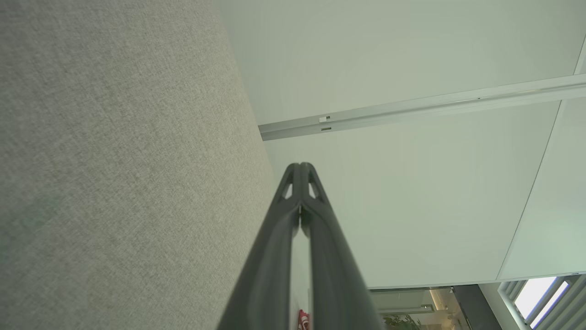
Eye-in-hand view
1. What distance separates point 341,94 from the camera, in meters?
It's about 0.692 meters away.
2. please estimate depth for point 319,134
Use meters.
Around 0.757 meters.
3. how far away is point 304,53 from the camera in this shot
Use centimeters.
I'd say 63.5 centimeters.
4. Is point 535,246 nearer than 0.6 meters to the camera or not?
Nope.
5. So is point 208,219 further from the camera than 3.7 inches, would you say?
Yep.
